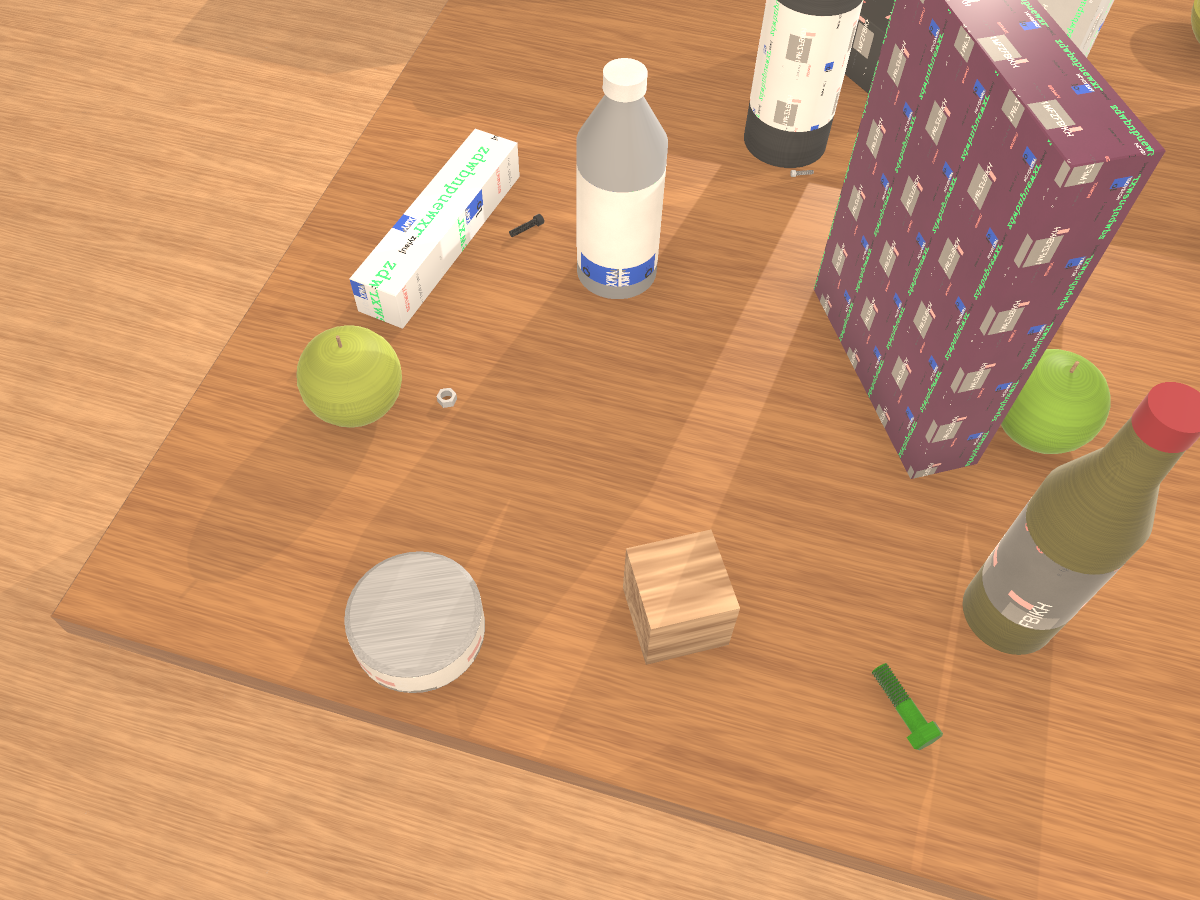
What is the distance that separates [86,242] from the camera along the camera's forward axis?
74.55 inches

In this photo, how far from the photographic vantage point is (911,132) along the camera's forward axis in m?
0.627

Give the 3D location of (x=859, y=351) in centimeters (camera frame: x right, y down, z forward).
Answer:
(19.7, -7.5, 76.6)

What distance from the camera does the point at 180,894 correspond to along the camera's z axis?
4.169 feet

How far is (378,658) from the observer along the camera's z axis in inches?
23.96

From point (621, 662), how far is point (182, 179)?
1721 millimetres

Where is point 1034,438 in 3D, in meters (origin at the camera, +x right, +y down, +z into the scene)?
(0.304, -0.008, 0.707)

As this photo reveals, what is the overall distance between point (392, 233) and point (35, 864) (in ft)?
3.336

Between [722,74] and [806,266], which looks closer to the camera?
[806,266]

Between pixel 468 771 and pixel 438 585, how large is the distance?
2.651 ft

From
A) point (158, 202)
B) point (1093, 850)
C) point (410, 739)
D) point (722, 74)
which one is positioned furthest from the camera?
point (158, 202)

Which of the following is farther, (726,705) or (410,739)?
(410,739)

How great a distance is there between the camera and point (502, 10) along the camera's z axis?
3.396 feet

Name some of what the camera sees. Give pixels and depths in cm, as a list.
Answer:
- can (415, 621): 62.2 cm
- bolt (527, 225): 85.5 cm

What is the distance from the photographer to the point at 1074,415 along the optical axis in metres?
0.689

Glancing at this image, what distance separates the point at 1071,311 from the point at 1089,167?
0.357 metres

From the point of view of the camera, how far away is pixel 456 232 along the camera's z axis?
821mm

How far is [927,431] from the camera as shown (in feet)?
2.253
